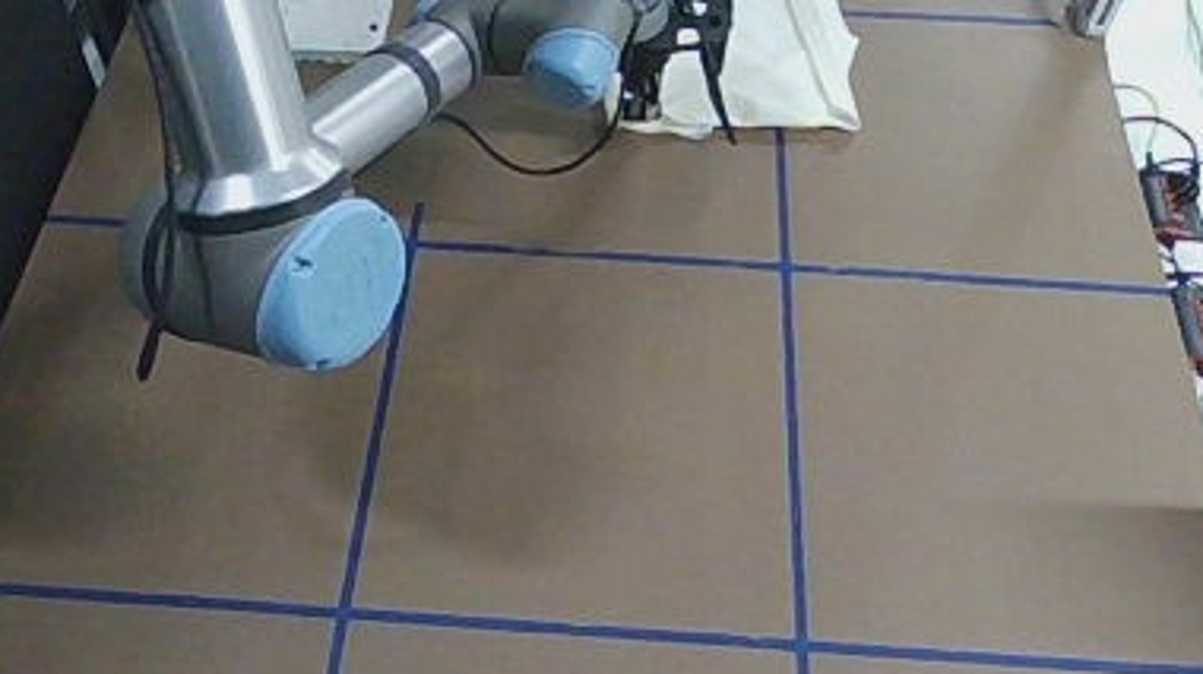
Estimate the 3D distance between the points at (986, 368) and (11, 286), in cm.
101.4
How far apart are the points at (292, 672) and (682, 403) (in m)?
0.43
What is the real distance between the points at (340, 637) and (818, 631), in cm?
41.2
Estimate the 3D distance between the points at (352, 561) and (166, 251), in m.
0.39
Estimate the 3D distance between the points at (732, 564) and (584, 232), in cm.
39.6
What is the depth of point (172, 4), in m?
0.67
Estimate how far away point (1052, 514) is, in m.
1.07
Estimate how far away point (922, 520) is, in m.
1.07
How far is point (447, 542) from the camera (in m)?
1.06
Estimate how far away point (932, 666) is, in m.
0.99
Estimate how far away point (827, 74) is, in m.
1.38
